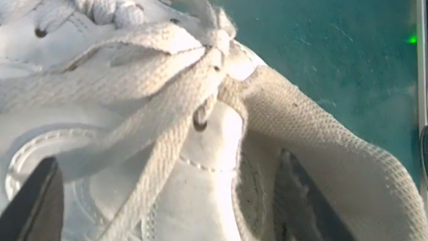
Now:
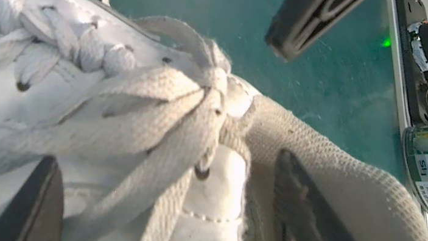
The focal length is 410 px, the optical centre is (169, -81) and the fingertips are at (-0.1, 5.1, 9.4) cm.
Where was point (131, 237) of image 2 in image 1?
[131, 176]
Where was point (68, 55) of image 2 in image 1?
[82, 7]
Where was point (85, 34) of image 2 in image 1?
out of view
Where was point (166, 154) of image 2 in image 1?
[165, 100]
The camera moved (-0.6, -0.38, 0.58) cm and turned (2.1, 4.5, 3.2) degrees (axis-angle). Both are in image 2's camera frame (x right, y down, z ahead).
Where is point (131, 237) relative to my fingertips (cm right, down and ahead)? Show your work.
Match in image 1: (131, 176)
Lens distortion: small
Corrected for the turn = (131, 176) rotated by (-2.1, -4.5, -3.2) degrees = (112, 203)
Shift in y = 203 − 237 = -34 px
Pixels from centre = 203 − (-81) = 284 px
Depth = (focal length × move down − pixels from centre × move ahead) / shift = (410 × (-0.38) − 284 × 0.58) / (-34) = (-155.8 − 164.72) / (-34) = -320.52 / (-34) = 9.4 cm
Right of the camera ≈ -0.9 cm
Down from the camera ≈ 6.8 cm
From the fingertips = (right, down, depth) − fingertips = (-0.9, 6.8, 9.4) − (-0.1, 5.1, 9.4) = (-0.8, 1.7, 0.0) cm
Between the fingers? maybe
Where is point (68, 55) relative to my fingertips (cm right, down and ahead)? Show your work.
Match in image 1: (82, 7)
Lens distortion: small, but non-square pixels can throw off triangulation
Depth ≈ 11.4 cm
Right of the camera ≈ -2.8 cm
Down from the camera ≈ 3.5 cm
From the fingertips = (right, down, depth) − fingertips = (-2.8, 3.5, 11.4) − (-0.1, 5.1, 9.4) = (-2.7, -1.6, 2.0) cm
Between the fingers? no
